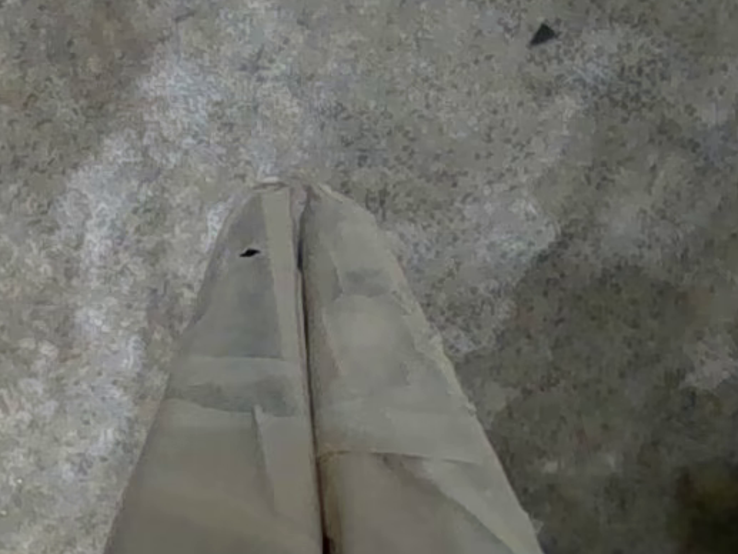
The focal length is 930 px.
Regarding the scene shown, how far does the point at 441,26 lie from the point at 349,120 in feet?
0.233

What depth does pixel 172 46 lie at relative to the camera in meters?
0.496

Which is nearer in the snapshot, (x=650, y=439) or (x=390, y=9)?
(x=390, y=9)

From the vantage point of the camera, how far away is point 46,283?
506mm

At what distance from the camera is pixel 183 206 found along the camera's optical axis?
0.510 metres

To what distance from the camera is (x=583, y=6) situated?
52.1cm

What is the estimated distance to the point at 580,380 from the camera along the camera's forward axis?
55.4cm

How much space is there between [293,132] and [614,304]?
0.673ft

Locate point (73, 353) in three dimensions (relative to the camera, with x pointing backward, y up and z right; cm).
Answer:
(-51.4, -4.5, -17.1)

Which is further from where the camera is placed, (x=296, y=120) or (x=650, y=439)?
(x=650, y=439)

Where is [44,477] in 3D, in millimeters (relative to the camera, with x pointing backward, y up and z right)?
(-523, -119, -192)

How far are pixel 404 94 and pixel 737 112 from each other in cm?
18.1

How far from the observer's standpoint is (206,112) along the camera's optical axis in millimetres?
504

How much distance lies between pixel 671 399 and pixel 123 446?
315 millimetres

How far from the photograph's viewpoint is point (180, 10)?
1.621 ft

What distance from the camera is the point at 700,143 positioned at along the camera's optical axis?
0.541m

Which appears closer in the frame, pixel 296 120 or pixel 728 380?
pixel 296 120

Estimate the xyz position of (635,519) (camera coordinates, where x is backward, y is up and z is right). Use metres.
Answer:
(-0.571, -0.140, 0.151)

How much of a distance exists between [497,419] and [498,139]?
0.159m

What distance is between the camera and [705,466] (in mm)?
571

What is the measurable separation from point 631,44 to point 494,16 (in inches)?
2.98
